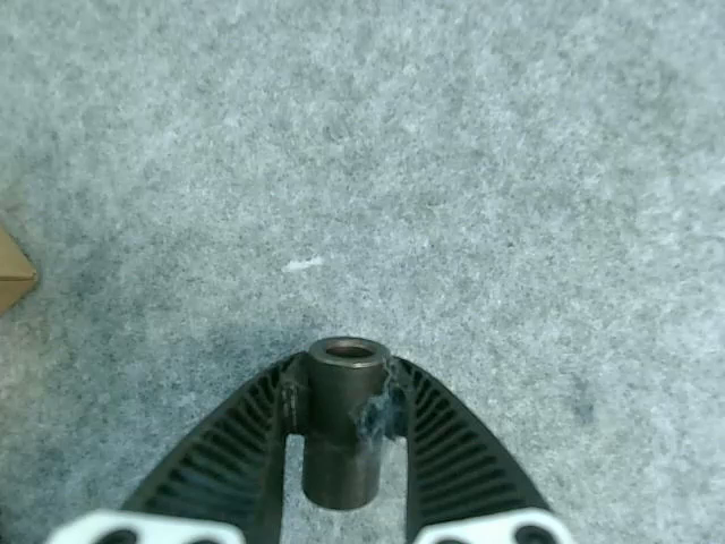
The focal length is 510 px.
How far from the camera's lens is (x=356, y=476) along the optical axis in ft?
0.377

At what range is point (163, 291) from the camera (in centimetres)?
16.4

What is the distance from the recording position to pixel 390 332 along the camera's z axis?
157mm

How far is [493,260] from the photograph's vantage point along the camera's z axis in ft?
0.505

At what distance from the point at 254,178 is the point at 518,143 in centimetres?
8.2

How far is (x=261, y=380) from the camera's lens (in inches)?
4.44

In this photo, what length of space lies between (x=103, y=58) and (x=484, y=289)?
0.145 m

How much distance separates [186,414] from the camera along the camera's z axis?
16.2 cm

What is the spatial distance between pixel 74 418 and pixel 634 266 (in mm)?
181

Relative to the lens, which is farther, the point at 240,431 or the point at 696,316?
the point at 696,316

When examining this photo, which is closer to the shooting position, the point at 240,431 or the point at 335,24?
the point at 240,431

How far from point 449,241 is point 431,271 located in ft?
0.035

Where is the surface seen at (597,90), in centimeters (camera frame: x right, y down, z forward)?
(6.6, -5.4, 15.2)

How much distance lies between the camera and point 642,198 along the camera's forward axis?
15.0 centimetres

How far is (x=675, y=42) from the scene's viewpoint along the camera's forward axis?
151 millimetres

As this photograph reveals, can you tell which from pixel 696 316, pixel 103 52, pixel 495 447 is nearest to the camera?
pixel 495 447

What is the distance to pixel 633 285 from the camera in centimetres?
15.0

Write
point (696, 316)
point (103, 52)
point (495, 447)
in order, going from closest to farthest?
point (495, 447), point (696, 316), point (103, 52)

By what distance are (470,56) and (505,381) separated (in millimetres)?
99

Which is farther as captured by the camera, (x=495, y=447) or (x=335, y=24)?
(x=335, y=24)

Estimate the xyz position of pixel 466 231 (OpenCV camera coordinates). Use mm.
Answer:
(27, -13, 155)

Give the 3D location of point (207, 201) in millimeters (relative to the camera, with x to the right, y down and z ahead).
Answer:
(-54, -23, 164)

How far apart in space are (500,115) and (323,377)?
97mm
